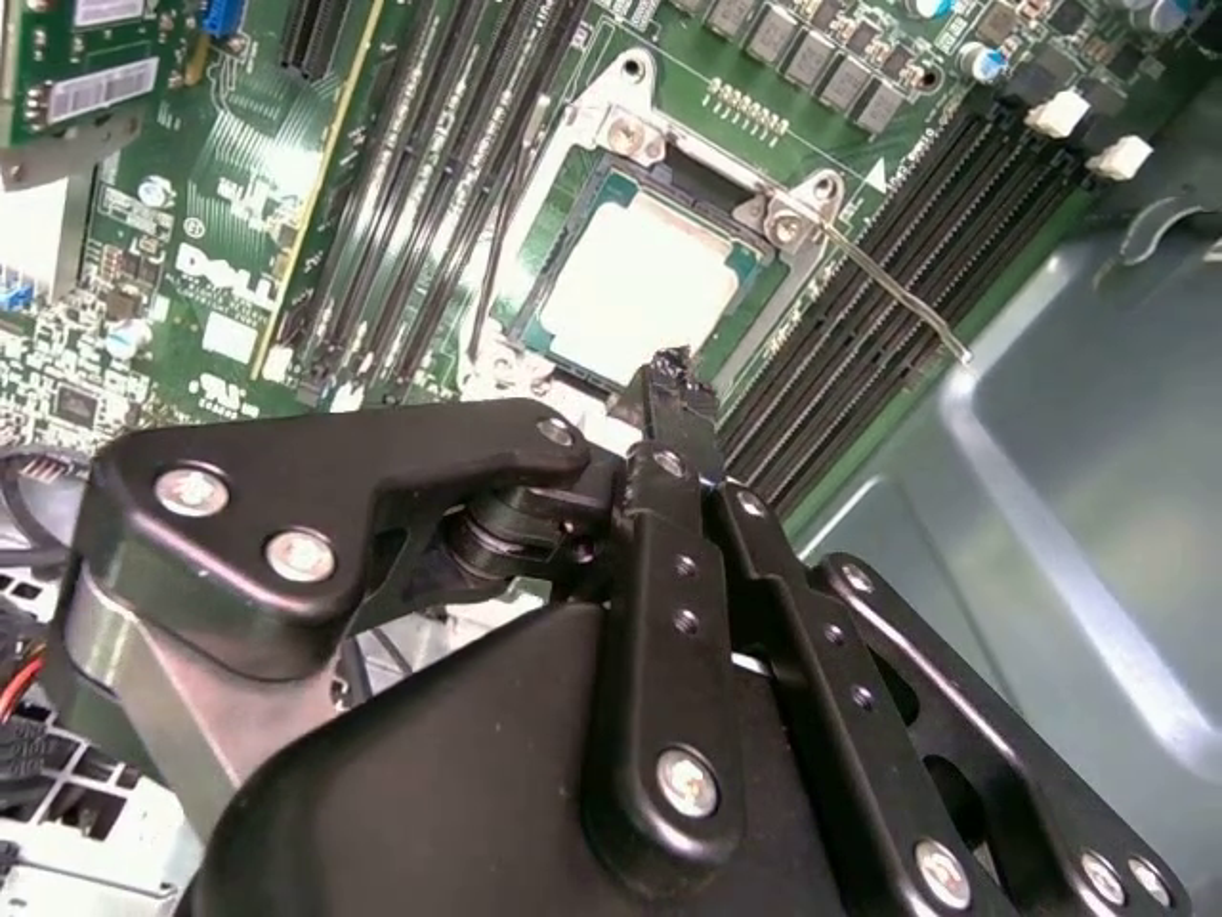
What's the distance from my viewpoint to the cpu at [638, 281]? 7.7 inches.
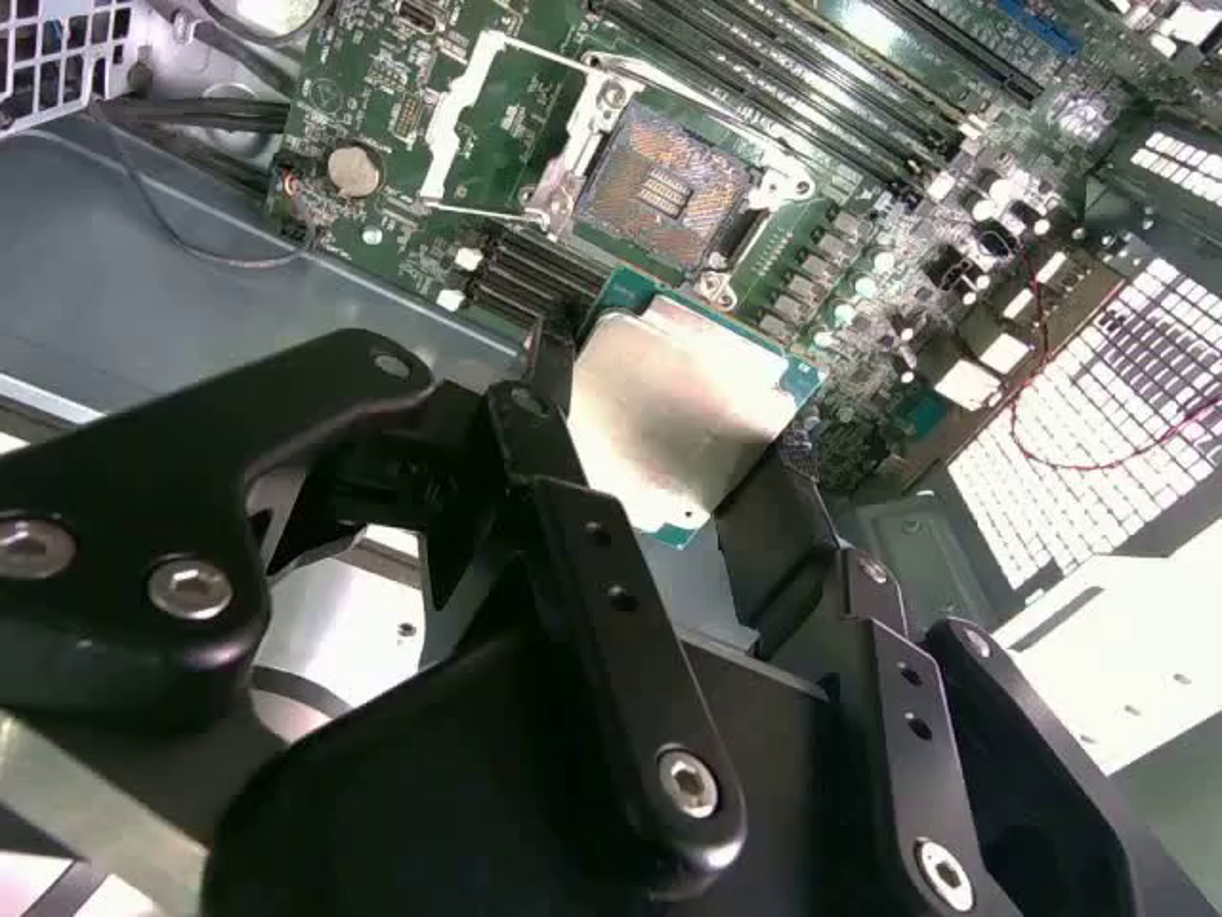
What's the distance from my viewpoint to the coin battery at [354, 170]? 11.7 inches.
